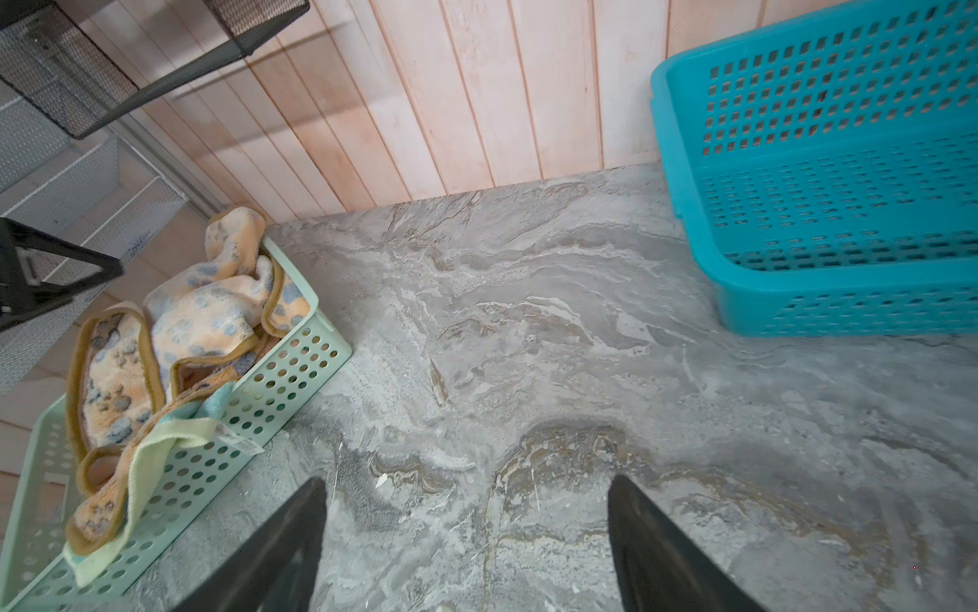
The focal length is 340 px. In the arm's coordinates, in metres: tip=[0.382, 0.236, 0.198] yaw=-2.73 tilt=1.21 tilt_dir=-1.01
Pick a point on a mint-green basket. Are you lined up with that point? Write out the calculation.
Mint-green basket: at (286, 381)
Going straight down, the gripper lands at: (567, 564)
Error right in the picture ≈ -0.251 m
Error up in the picture ≈ 0.151 m
Picture right, in the arm's axes = (cos(yaw), sin(yaw)) = (cos(-2.73), sin(-2.73)) = (-0.916, -0.400)
Picture up, in the arm's axes = (-sin(yaw), cos(yaw)) = (0.400, -0.916)
Move = error right × picture right + error up × picture up = -0.251 × (-0.916, -0.400) + 0.151 × (0.400, -0.916) = (0.290, -0.038) m
New position = tip + move = (0.382, 0.236) + (0.290, -0.038) = (0.672, 0.198) m
Distance to move = √(0.290² + (-0.038)²) = 0.292 m
Lined up (within 0.02 m)? 0.292 ≥ 0.02, so no
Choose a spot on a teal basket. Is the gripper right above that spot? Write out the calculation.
Teal basket: at (847, 307)
Going straight down, the gripper lands at: (567, 564)
Error right in the picture ≈ 0.190 m
Error up in the picture ≈ 0.101 m
Picture right, in the arm's axes = (cos(yaw), sin(yaw)) = (cos(-2.73), sin(-2.73)) = (-0.916, -0.400)
Picture up, in the arm's axes = (-sin(yaw), cos(yaw)) = (0.400, -0.916)
Move = error right × picture right + error up × picture up = 0.190 × (-0.916, -0.400) + 0.101 × (0.400, -0.916) = (-0.134, -0.169) m
New position = tip + move = (0.382, 0.236) + (-0.134, -0.169) = (0.248, 0.067) m
Distance to move = √((-0.134)² + (-0.169)²) = 0.216 m
Lined up (within 0.02 m)? 0.216 ≥ 0.02, so no
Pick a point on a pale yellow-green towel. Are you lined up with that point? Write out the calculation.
Pale yellow-green towel: at (153, 460)
Going straight down, the gripper lands at: (567, 564)
Error right in the picture ≈ -0.294 m
Error up in the picture ≈ 0.065 m
Picture right, in the arm's axes = (cos(yaw), sin(yaw)) = (cos(-2.73), sin(-2.73)) = (-0.916, -0.400)
Picture up, in the arm's axes = (-sin(yaw), cos(yaw)) = (0.400, -0.916)
Move = error right × picture right + error up × picture up = -0.294 × (-0.916, -0.400) + 0.065 × (0.400, -0.916) = (0.295, 0.058) m
New position = tip + move = (0.382, 0.236) + (0.295, 0.058) = (0.677, 0.294) m
Distance to move = √(0.295² + 0.058²) = 0.301 m
Lined up (within 0.02 m)? 0.301 ≥ 0.02, so no
